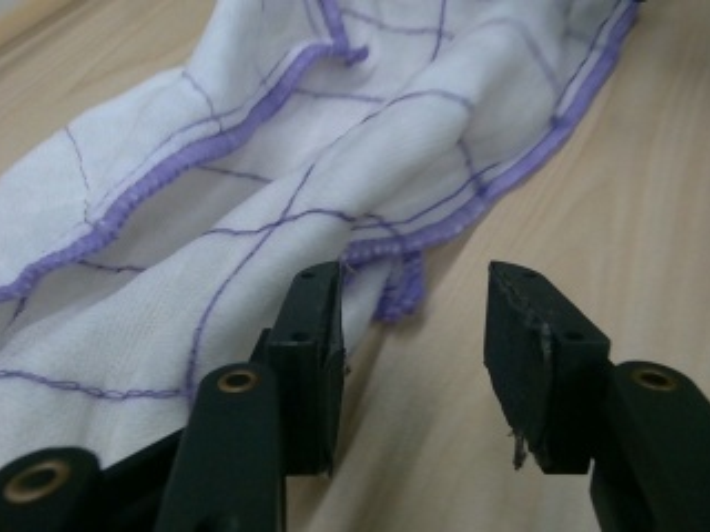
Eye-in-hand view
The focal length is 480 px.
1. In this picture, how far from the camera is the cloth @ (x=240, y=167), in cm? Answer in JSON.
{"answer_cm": 16.9}
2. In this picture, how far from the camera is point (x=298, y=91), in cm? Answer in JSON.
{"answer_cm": 18.0}
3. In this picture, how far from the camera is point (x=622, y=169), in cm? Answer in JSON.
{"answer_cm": 16.1}
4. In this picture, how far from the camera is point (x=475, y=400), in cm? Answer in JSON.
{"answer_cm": 12.4}
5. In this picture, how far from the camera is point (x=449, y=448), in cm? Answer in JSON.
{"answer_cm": 11.9}
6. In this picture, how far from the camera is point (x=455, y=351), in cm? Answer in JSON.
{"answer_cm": 13.1}
